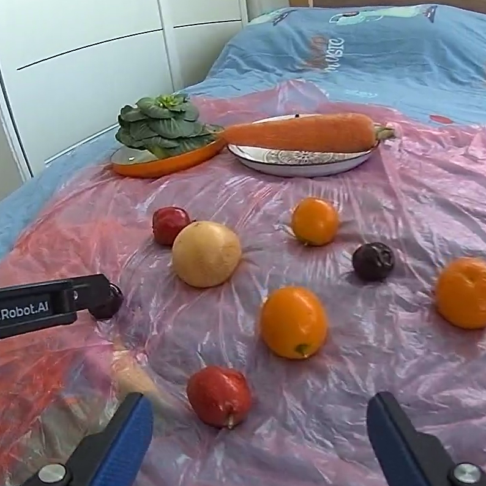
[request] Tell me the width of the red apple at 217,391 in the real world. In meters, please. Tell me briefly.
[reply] My estimate is 0.030 m.
